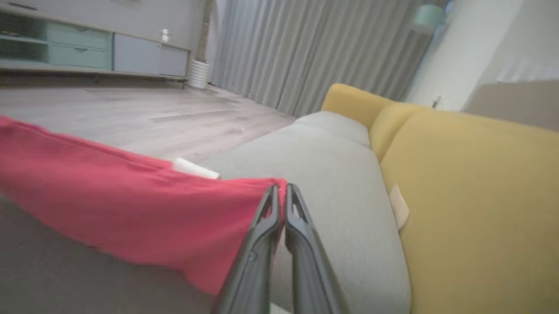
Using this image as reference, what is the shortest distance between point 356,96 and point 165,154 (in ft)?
6.69

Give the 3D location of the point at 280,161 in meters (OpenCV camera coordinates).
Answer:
(0.001, -0.040, 0.649)

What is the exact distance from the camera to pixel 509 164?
1.147 feet

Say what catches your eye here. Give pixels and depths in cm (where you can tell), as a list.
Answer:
- floor (131, 113): 160.2 cm
- garment (131, 218)
- backrest (480, 196): 37.6 cm

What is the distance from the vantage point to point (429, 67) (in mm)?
2336

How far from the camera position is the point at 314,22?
3040 millimetres

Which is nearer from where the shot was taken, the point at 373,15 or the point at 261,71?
the point at 373,15

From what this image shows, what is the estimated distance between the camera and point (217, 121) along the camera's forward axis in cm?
206.3

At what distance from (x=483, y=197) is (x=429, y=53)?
313.7 centimetres

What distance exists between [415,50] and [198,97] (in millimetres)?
2913

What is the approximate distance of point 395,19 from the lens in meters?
2.75

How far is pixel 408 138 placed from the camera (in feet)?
3.20

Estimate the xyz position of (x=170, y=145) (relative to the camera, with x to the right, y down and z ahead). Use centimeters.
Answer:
(-68.2, -18.3, 133.6)

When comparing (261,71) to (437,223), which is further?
(261,71)

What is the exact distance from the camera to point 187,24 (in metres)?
2.80

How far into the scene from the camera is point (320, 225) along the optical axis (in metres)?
0.43

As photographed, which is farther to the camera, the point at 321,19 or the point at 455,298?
the point at 321,19

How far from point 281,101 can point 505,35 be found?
280.9 centimetres
